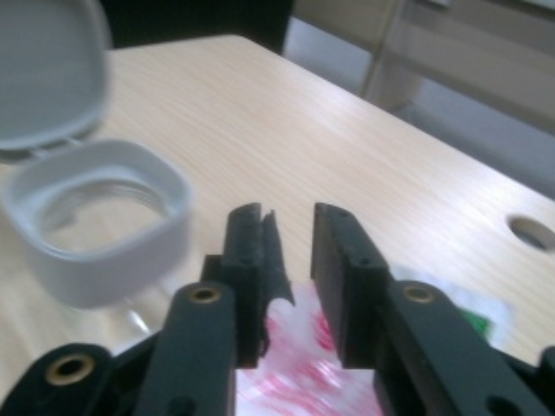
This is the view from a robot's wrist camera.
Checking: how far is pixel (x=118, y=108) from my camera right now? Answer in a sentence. From where the picture was taken, pixel (x=118, y=108) is about 411 millimeters away.
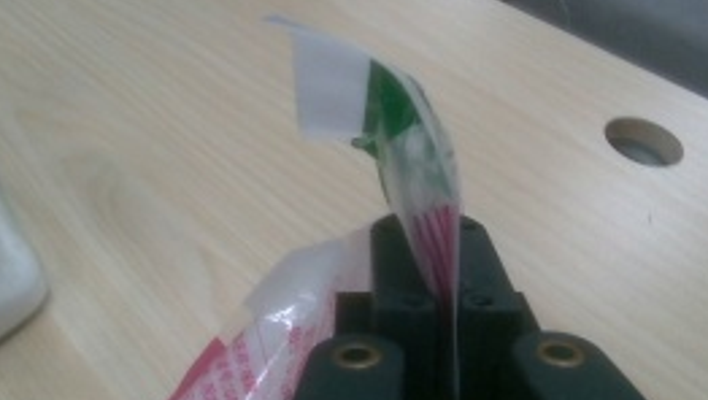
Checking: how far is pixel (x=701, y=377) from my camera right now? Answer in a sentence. From where the picture was taken, pixel (x=701, y=377) is about 251 millimeters away.
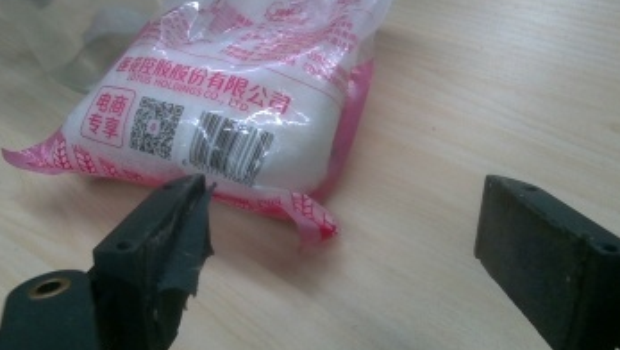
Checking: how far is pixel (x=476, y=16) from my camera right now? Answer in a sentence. From where the picture was taken, pixel (x=476, y=16) is about 259 millimeters away.
